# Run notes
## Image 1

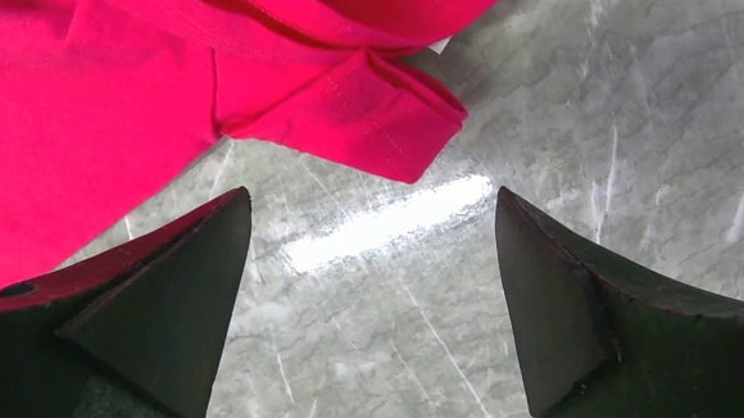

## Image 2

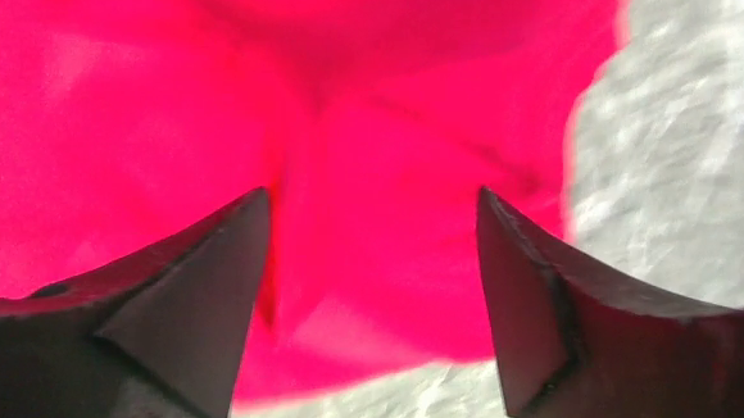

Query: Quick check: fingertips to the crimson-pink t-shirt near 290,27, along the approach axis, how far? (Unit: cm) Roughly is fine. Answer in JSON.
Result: {"result_cm": 8}
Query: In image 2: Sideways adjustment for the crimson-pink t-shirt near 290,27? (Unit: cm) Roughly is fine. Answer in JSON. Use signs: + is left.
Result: {"left_cm": 3}
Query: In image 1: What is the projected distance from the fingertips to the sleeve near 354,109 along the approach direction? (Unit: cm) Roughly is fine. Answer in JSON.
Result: {"result_cm": 4}
